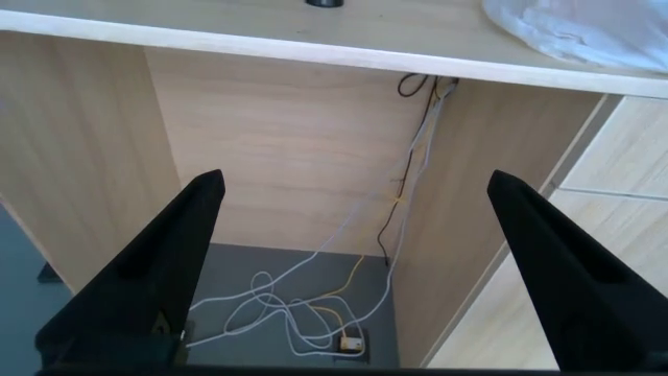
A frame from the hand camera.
The surface at 509,208 — depth? I need it in inches.
4.7 inches
Which is the more faraway one, the surface at 319,221 or the surface at 556,188?
the surface at 319,221
how about the surface at 617,125, is it farther than 30 inches from the camera
(yes/no)
no
Quick one: the surface at 586,108 or the surface at 64,103, which is farther out from the camera?
the surface at 64,103
Say how far the surface at 586,108 is from the surface at 509,208. I need it in inches.
15.7 inches
How far off is the surface at 416,122 from the surface at 319,221? I need it in inches.
18.5 inches
What is the depth value of the surface at 416,122? I need it in inches.
36.7 inches
